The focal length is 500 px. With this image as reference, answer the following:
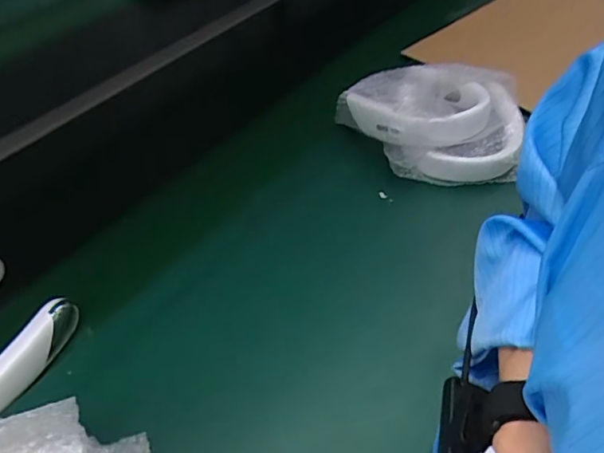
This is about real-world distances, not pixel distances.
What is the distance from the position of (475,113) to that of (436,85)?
0.098 metres

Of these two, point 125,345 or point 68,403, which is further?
point 125,345

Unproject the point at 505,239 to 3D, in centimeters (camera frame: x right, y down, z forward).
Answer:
(14.5, 0.9, 35.3)

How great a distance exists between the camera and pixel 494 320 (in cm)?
32.7

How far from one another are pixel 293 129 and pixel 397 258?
0.503m

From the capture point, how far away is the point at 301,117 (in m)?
1.121

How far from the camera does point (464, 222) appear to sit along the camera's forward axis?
0.748 metres

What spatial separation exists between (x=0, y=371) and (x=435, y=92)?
27.11 inches

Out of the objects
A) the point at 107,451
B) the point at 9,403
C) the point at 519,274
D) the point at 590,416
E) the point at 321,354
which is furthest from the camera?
the point at 321,354

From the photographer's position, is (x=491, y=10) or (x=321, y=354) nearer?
(x=321, y=354)

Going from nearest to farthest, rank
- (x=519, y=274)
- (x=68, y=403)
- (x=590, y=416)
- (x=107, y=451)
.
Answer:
(x=590, y=416) < (x=519, y=274) < (x=68, y=403) < (x=107, y=451)

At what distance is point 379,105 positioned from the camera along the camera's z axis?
2.494 feet

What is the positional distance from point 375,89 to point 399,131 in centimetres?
12.9

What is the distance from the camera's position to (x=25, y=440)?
0.335 metres

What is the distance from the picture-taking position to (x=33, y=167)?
3.298 feet

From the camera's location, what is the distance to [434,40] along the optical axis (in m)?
1.050

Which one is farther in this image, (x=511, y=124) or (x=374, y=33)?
(x=374, y=33)

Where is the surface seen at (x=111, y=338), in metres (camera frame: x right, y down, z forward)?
(-0.220, 0.130, 0.574)

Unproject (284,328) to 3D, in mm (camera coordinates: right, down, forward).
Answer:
(-25, 146, 714)

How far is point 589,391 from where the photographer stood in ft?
0.624

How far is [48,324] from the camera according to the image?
55.0cm

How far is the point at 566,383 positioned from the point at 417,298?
565mm
